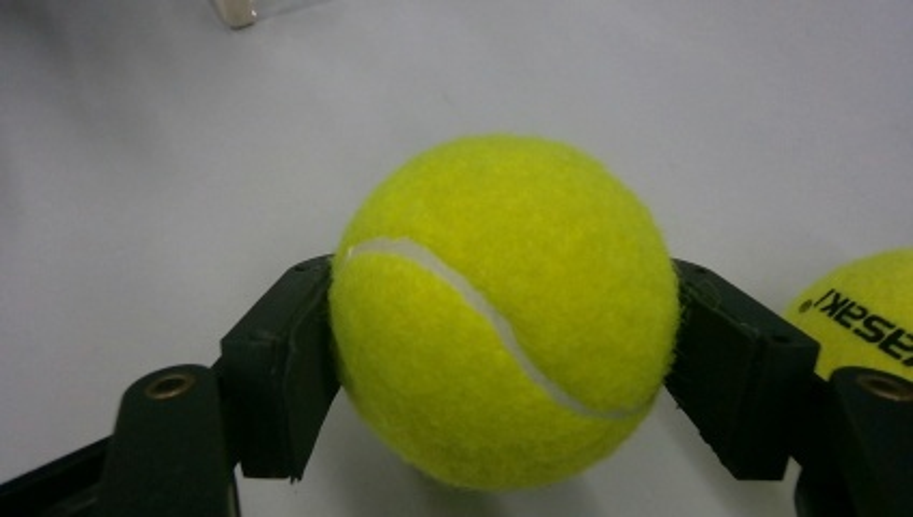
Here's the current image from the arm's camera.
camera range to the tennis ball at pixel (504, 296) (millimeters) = 64
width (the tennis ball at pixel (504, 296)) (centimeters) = 5.5
